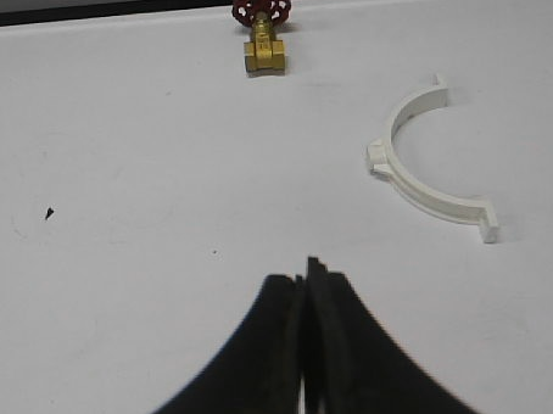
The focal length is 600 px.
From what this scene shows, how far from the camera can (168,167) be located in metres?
0.449

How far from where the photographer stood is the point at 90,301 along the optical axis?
1.263 ft

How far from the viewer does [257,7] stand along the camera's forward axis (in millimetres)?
514

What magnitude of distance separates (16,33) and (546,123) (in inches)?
18.41

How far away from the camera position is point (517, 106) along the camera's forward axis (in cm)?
46.4

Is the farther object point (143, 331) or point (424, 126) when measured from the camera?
point (424, 126)

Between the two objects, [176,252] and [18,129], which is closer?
[176,252]

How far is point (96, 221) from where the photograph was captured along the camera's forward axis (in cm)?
42.3

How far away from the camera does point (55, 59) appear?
1.743ft

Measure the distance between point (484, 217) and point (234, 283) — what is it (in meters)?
0.168

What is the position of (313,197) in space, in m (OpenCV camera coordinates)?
(0.026, -0.007, 0.424)

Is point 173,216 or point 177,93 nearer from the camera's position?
point 173,216

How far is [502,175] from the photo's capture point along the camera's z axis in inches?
16.68

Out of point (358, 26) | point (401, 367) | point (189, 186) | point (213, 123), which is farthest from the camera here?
point (358, 26)

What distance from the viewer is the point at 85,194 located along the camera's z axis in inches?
17.26

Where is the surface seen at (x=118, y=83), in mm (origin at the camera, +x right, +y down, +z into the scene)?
(-133, -105, 509)

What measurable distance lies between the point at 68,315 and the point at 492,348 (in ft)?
0.839

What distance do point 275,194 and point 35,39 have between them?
28.7 centimetres

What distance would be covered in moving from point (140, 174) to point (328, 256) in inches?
6.10

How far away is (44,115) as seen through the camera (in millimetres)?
490

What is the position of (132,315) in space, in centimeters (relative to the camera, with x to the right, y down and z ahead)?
(-8.9, 6.7, 37.8)

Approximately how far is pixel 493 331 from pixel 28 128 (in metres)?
0.374

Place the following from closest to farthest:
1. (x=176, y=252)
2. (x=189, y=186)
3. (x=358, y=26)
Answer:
(x=176, y=252)
(x=189, y=186)
(x=358, y=26)
